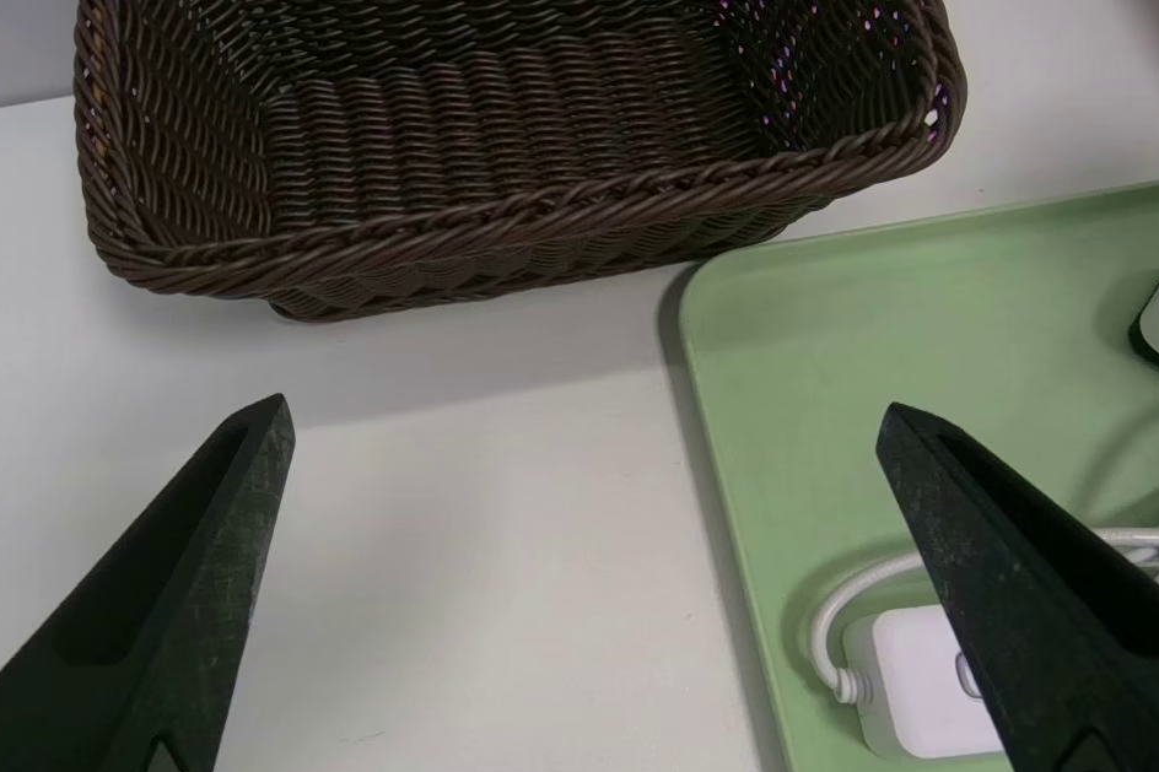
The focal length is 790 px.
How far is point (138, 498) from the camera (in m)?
0.334
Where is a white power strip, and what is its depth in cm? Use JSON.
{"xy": [923, 713], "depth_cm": 25.5}
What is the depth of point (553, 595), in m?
0.309
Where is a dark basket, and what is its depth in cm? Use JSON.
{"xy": [361, 157], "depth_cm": 37.2}
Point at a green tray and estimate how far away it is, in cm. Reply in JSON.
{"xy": [961, 314], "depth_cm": 33.7}
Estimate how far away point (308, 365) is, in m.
0.351
